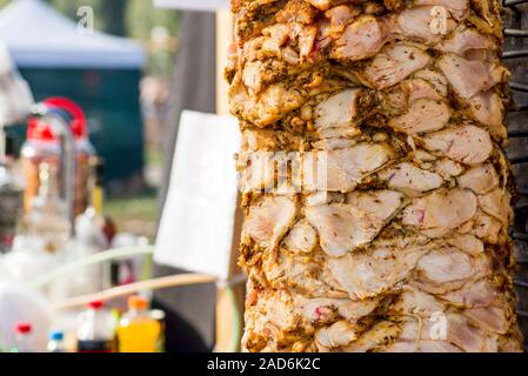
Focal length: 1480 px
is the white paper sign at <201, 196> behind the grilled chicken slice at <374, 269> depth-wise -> Yes.
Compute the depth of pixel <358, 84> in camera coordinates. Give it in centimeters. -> 193.7
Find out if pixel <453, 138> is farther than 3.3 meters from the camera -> No.
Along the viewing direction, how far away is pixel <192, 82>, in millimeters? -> 3131
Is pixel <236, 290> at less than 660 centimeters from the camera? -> Yes.
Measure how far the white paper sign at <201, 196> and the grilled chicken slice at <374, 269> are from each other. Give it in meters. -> 0.887
